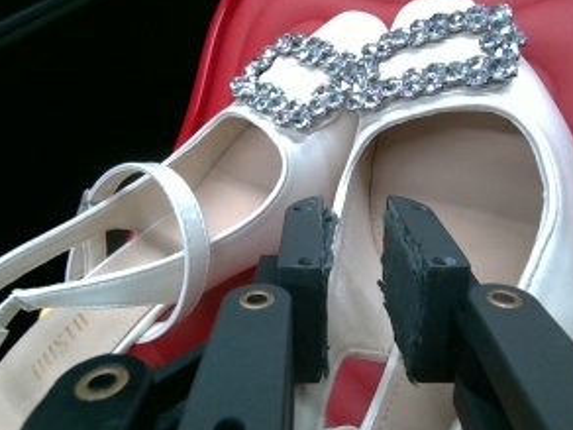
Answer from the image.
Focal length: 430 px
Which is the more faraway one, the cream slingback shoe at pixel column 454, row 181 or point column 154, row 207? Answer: point column 154, row 207
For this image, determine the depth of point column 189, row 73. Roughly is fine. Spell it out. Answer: one thousand two hundred sixteen millimetres
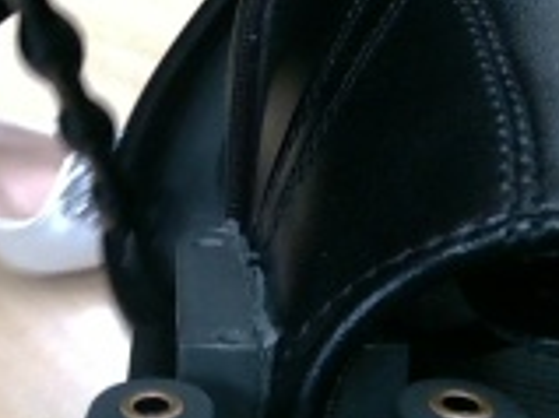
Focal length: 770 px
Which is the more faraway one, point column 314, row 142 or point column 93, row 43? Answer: point column 93, row 43
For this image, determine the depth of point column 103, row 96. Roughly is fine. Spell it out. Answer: four hundred thirty-five millimetres
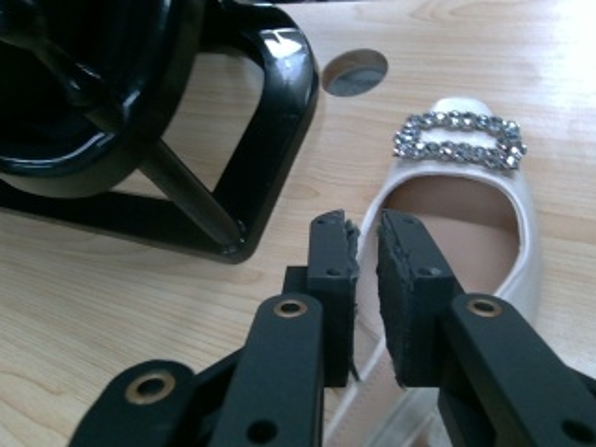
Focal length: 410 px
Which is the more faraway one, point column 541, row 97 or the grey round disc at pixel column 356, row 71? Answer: the grey round disc at pixel column 356, row 71
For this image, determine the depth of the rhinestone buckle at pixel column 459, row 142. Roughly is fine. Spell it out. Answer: one hundred seventy-seven millimetres
